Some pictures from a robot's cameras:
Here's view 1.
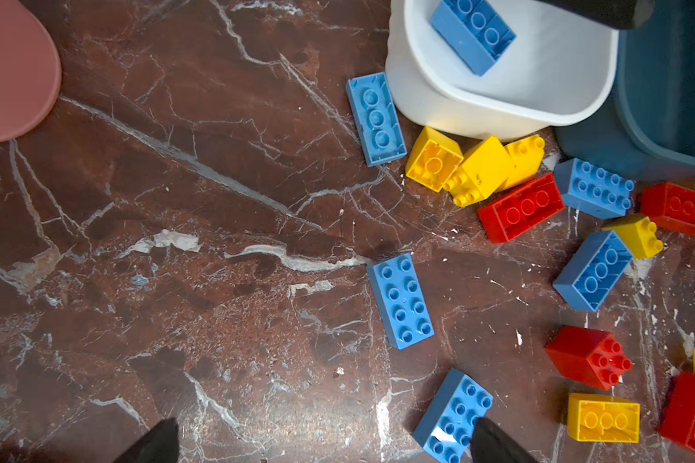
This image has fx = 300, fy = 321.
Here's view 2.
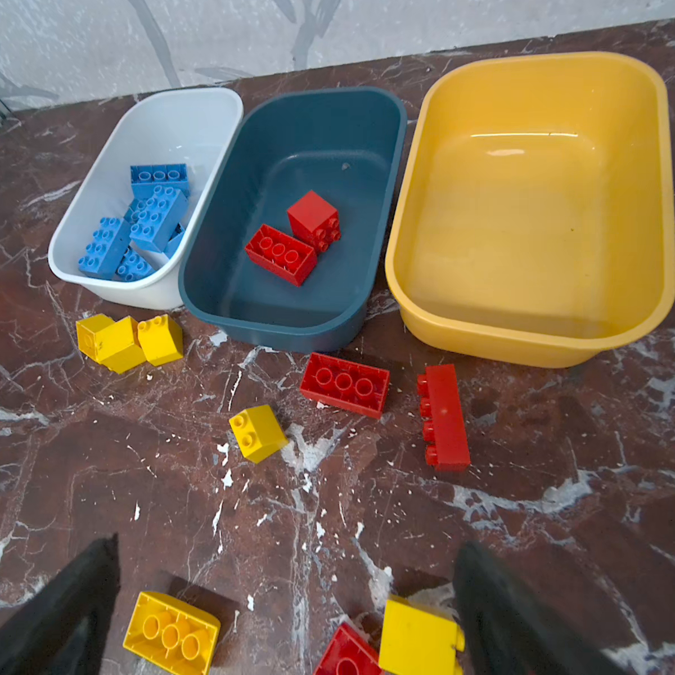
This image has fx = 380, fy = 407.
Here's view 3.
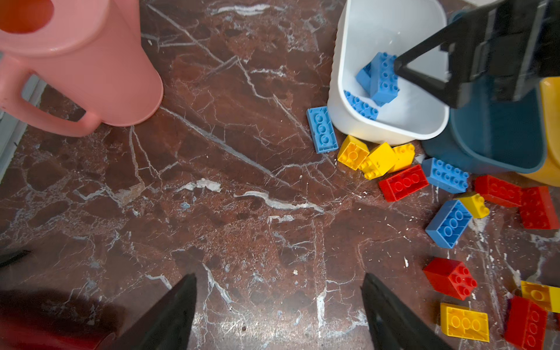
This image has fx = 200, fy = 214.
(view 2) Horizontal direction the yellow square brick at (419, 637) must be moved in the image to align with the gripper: left.
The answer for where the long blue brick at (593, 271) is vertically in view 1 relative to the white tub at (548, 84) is down.
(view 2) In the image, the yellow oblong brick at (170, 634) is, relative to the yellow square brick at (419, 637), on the left.
